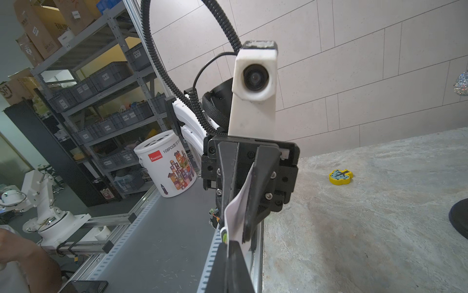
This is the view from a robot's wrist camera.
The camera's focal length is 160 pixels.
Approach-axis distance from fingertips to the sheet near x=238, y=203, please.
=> 25 millimetres.
